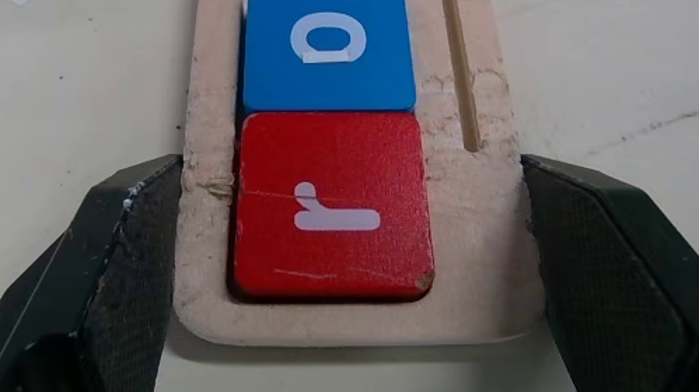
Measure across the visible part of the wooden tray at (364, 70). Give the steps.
True size ≈ 6.0 cm
Opposite edges: (192, 70), (502, 70)
Apparent size = 502 - 192 = 310 px
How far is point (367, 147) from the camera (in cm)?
9.4
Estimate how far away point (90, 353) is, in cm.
6.0
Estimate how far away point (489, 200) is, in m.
0.096
